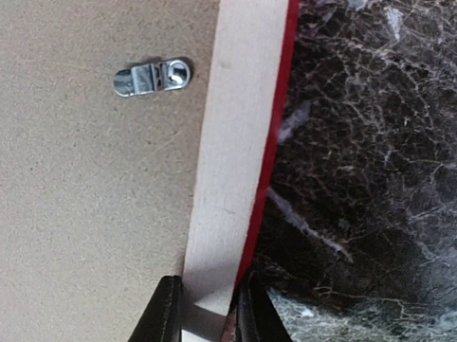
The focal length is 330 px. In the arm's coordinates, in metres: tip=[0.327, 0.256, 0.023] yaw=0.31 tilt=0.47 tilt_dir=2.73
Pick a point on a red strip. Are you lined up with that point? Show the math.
Red strip: at (249, 235)
Going straight down, the gripper lands at: (209, 289)
Gap right in the picture ≈ 0.013 m
Gap up in the picture ≈ 0.023 m
Picture right, in the arm's axes = (cos(yaw), sin(yaw)) = (cos(0.31), sin(0.31)) = (0.952, 0.305)
Picture up, in the arm's axes = (-sin(yaw), cos(yaw)) = (-0.305, 0.952)
Move = gap right × picture right + gap up × picture up = 0.013 × (0.952, 0.305) + 0.023 × (-0.305, 0.952) = (0.005, 0.026) m
New position = tip + move = (0.327, 0.256) + (0.005, 0.026) = (0.332, 0.282) m
Length of the move = √(0.005² + 0.026²) = 0.026 m
Lined up (within 0.02 m)? 0.026 ≥ 0.02, so no
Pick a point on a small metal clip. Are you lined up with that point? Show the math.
Small metal clip: at (163, 76)
Going straight down, the gripper lands at: (209, 289)
Gap right in the picture ≈ -0.014 m
Gap up in the picture ≈ 0.065 m
Picture right, in the arm's axes = (cos(yaw), sin(yaw)) = (cos(0.31), sin(0.31)) = (0.952, 0.305)
Picture up, in the arm's axes = (-sin(yaw), cos(yaw)) = (-0.305, 0.952)
Move = gap right × picture right + gap up × picture up = -0.014 × (0.952, 0.305) + 0.065 × (-0.305, 0.952) = (-0.033, 0.058) m
New position = tip + move = (0.327, 0.256) + (-0.033, 0.058) = (0.294, 0.314) m
Length of the move = √((-0.033)² + 0.058²) = 0.067 m
Lined up (within 0.02 m)? 0.067 ≥ 0.02, so no
